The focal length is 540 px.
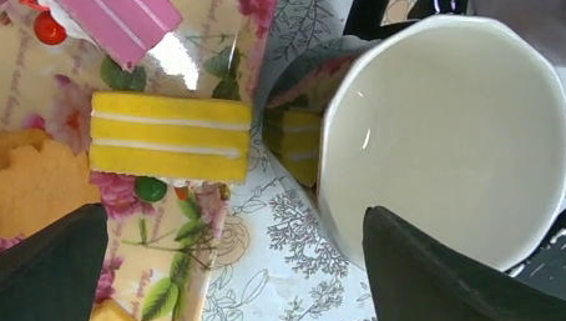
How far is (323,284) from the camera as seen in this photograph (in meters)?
0.285

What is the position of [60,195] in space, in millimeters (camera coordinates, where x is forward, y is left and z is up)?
(209, 90, -14)

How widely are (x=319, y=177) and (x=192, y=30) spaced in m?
0.116

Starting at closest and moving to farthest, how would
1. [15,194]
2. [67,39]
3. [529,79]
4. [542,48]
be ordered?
1. [529,79]
2. [15,194]
3. [67,39]
4. [542,48]

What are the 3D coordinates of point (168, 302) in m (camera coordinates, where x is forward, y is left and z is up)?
(0.261, 0.056, -0.070)

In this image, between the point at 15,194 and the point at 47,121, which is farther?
the point at 47,121

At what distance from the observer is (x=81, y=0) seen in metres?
0.199

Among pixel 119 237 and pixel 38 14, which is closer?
pixel 38 14

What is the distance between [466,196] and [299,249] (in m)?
0.112

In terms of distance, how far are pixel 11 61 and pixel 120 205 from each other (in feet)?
0.259

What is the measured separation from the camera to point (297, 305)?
28.4cm

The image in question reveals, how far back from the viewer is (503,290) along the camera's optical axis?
0.089m

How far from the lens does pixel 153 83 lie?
238 mm

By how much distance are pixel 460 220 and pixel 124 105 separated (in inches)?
5.17

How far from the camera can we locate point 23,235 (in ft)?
0.673

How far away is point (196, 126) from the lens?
0.697 ft

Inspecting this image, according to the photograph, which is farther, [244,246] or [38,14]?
[244,246]

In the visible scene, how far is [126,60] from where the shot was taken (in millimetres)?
208

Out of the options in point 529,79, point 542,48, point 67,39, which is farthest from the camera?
point 542,48

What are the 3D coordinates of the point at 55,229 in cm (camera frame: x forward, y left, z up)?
(11.4, 5.0, -1.5)

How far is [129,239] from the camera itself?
249 millimetres

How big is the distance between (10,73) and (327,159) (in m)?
0.150

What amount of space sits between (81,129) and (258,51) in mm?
86
